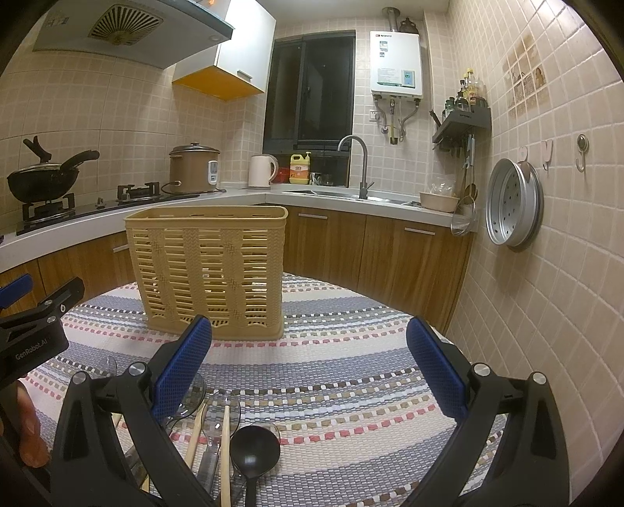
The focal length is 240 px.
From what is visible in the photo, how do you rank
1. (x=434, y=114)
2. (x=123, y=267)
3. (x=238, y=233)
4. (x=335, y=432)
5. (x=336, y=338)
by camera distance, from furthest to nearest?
(x=434, y=114)
(x=123, y=267)
(x=336, y=338)
(x=238, y=233)
(x=335, y=432)

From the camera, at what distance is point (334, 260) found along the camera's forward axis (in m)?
1.164

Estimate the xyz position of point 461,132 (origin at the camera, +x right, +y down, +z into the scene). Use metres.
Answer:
(0.687, -0.559, 0.831)

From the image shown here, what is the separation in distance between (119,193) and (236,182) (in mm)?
973

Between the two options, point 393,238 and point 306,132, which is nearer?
point 393,238

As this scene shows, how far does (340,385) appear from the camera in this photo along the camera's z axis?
217mm

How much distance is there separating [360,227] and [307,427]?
97.5cm

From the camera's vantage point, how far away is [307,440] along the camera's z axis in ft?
0.510

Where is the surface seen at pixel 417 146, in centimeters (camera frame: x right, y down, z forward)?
(70.6, -72.1, 136.8)

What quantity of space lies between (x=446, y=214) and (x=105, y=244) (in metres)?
1.255

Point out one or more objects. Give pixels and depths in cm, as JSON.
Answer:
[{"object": "black ladle", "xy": [254, 449], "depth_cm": 12.6}, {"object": "steel tray", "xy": [513, 207], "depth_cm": 54.2}]

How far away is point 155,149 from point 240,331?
4.242 ft

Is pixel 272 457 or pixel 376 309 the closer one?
pixel 272 457

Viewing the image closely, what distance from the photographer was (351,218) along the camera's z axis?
1078 millimetres

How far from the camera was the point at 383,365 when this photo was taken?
244mm

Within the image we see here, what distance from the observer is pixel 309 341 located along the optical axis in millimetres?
280

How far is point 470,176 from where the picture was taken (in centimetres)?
82.5

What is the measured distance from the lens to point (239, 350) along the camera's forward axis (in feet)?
0.834
